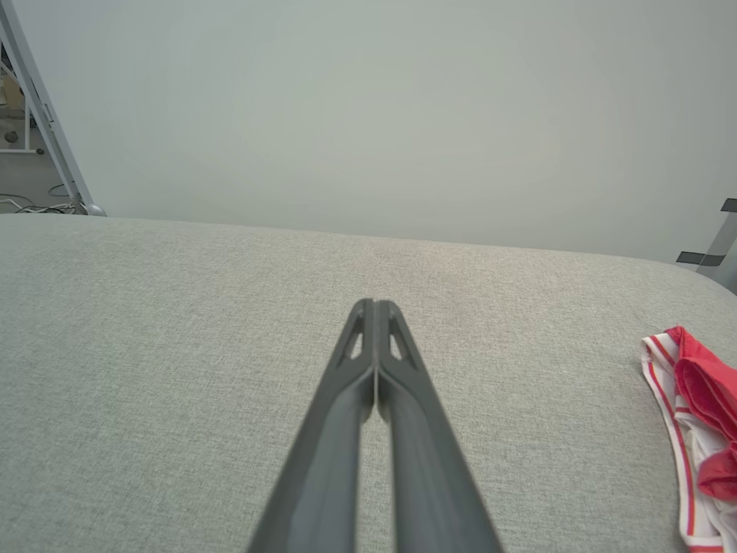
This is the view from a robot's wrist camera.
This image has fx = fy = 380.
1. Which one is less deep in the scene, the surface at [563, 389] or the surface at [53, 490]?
The surface at [53, 490].
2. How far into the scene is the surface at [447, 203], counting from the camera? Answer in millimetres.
641 mm.
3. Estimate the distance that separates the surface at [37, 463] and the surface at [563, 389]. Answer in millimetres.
354 mm.
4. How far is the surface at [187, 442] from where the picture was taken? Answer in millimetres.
233 mm.
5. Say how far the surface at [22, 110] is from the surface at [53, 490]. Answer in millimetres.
2685 mm.
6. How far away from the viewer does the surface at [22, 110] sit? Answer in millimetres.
1970 mm.
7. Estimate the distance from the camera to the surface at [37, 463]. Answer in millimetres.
220 mm.
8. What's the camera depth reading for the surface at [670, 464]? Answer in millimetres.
231 mm.
